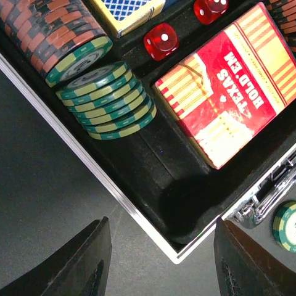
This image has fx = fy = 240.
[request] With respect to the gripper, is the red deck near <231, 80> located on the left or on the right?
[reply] Right
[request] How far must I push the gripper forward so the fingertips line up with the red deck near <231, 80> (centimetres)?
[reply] 8.1 centimetres
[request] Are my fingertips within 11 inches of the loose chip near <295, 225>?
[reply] Yes
